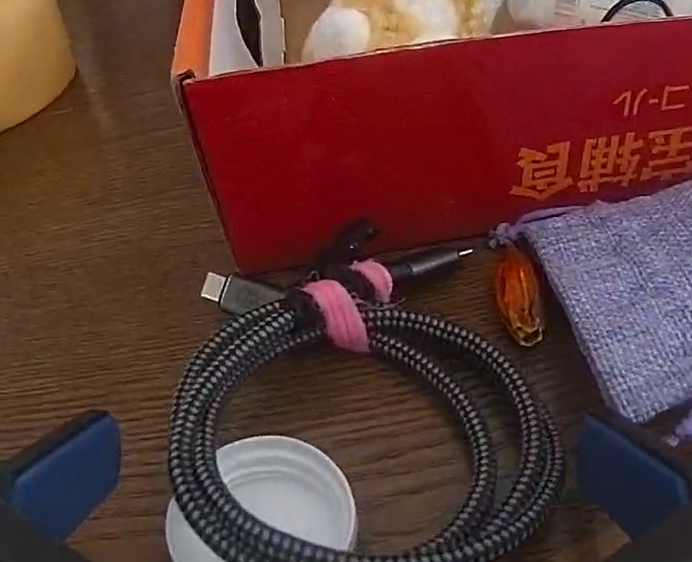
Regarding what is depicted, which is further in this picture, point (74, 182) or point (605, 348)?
point (74, 182)

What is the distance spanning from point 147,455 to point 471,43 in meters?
0.137

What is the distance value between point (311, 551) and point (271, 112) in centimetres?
10.9

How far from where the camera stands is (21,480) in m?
0.100

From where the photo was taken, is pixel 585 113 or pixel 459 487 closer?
pixel 459 487

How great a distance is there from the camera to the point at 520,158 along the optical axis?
202 mm

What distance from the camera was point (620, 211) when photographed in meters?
0.202

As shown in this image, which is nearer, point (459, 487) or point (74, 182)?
point (459, 487)

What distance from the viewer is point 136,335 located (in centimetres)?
21.5

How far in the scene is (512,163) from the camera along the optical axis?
0.666ft

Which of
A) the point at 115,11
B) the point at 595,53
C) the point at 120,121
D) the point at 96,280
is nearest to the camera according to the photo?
the point at 595,53

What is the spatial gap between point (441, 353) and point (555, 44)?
0.086 m

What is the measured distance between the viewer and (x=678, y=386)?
0.143 metres

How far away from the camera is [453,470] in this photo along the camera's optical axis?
0.170 metres

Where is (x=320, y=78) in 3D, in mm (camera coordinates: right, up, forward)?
(-6, 51, 176)

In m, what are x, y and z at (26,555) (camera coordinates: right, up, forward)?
(-0.036, -0.031, 0.071)

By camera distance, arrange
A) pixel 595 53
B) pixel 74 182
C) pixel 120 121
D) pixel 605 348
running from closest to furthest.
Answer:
1. pixel 605 348
2. pixel 595 53
3. pixel 74 182
4. pixel 120 121

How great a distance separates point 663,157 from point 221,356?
0.146 meters

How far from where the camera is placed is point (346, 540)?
0.143m

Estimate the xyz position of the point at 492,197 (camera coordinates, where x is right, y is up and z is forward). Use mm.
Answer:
(44, 25, 212)

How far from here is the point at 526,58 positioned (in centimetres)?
17.7

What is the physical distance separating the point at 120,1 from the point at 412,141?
32.4 cm

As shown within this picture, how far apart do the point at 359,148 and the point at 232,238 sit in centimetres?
4.9
